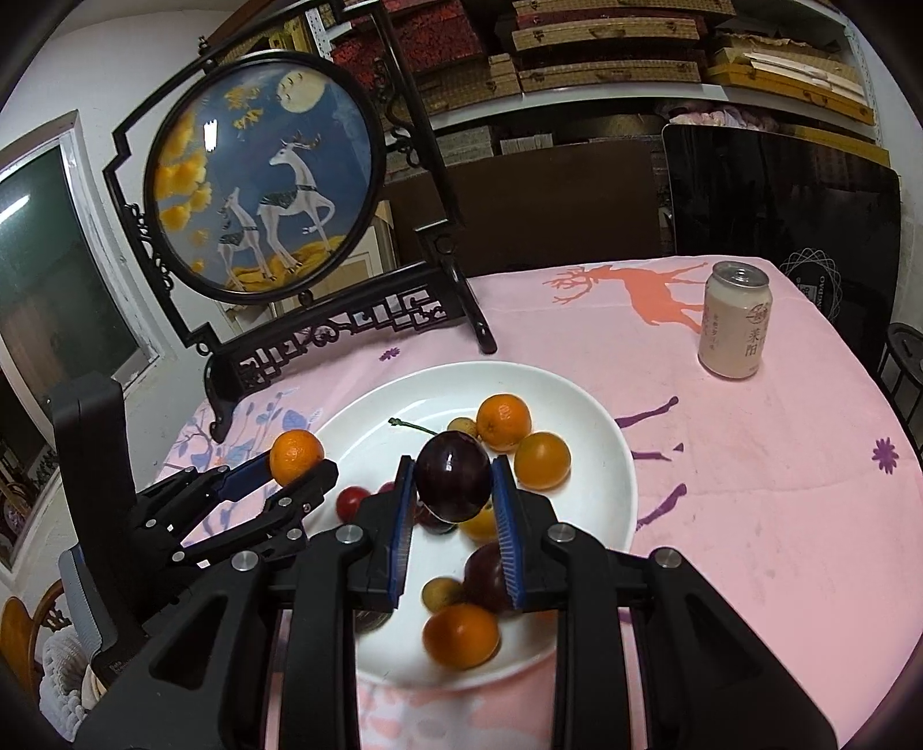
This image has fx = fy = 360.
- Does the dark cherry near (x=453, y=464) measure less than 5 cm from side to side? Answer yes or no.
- yes
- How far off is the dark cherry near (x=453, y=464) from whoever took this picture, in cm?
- 11.0 cm
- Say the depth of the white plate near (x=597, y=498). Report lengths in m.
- 0.198 m
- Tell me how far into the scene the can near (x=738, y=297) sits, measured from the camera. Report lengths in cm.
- 20.6 cm
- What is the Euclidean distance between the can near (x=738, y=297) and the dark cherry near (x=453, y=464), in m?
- 0.255 m
